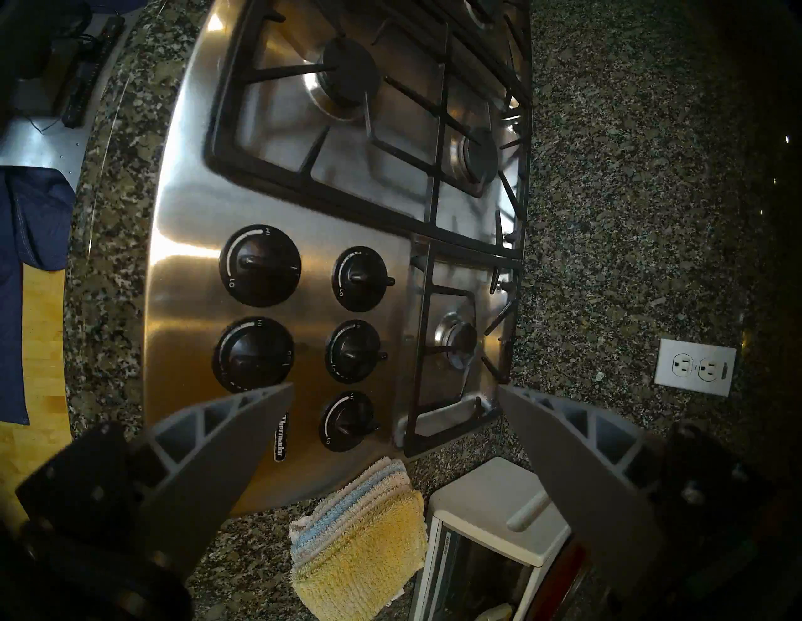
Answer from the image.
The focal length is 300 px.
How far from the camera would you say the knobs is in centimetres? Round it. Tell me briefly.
Approximately 31 cm.
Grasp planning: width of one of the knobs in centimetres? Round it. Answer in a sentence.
I'd say 7 cm.
